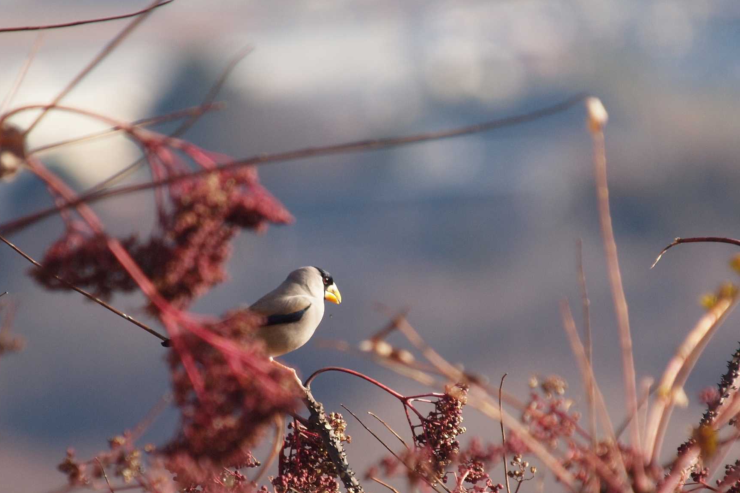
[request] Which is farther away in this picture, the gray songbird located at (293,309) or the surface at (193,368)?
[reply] The gray songbird located at (293,309).
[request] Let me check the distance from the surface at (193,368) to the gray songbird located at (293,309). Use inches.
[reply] 20.6 inches.
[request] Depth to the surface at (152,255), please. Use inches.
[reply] 24.1 inches.
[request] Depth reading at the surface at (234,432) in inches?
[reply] 24.0 inches.
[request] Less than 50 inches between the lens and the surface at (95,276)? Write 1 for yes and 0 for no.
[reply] 1
